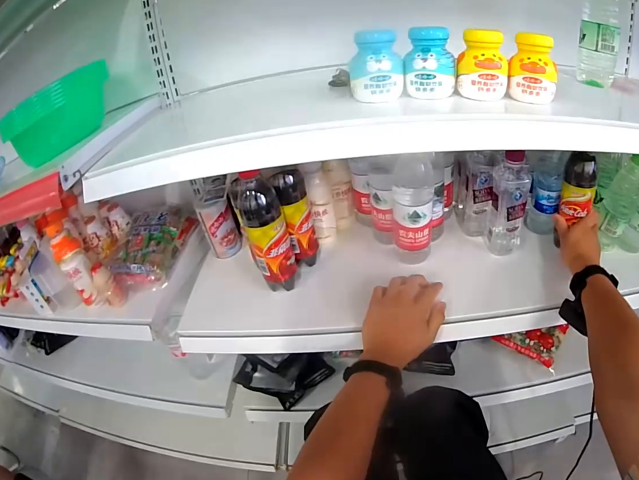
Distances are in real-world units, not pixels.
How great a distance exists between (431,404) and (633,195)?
0.511 metres

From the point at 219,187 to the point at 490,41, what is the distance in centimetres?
52.6

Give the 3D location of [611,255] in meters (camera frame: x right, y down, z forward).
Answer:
(0.555, 0.029, 0.506)

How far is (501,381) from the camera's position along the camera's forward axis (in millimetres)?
653

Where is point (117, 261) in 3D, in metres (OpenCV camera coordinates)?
(-0.416, 0.039, 0.629)

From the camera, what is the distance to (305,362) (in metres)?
0.816

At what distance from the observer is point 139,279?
62.4 cm

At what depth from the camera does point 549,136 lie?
29.4 cm

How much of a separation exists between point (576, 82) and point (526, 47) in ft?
0.706

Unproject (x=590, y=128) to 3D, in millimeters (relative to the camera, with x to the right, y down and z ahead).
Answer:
(282, -126, 280)

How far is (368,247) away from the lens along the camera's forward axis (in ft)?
2.096

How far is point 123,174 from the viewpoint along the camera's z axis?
43.7cm

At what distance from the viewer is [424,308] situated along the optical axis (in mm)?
482

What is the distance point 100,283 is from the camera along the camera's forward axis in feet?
1.903

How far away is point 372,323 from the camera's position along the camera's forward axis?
1.570ft
